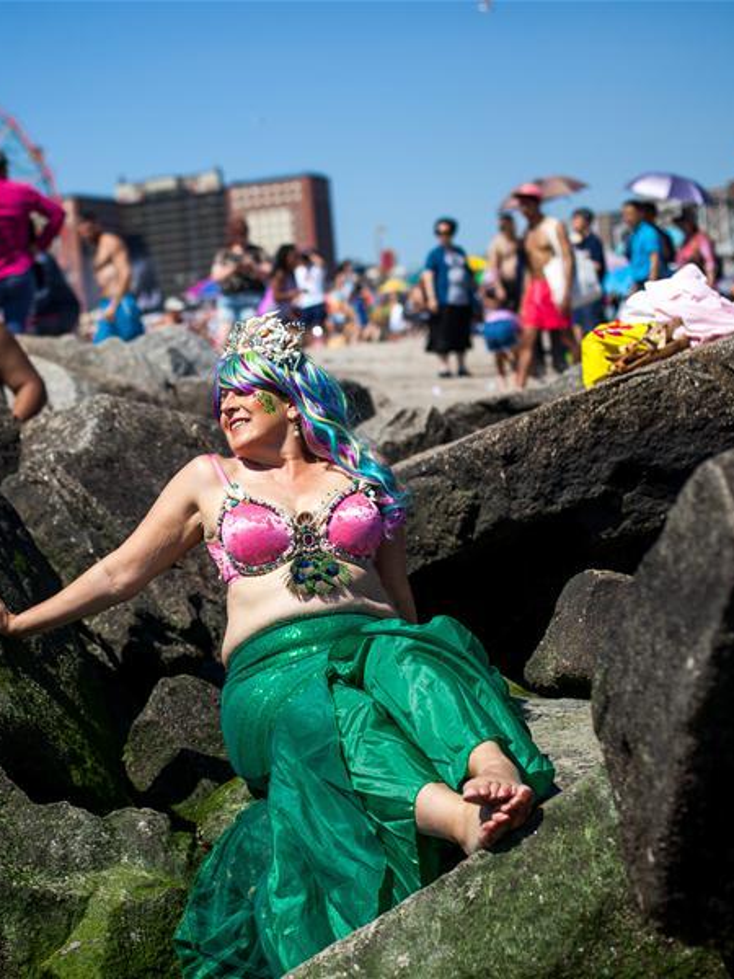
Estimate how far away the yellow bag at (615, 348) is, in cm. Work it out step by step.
Edges: (642, 323), (585, 388)
Real size ≈ 33.6 cm
Apparent size = √((642 - 585)² + (388 - 323)²) = 86 px
Focal length ≈ 1470 px
Distance from the camera = focal length · real size / apparent size = 1470 · 33.6 / 86 = 574.3 cm
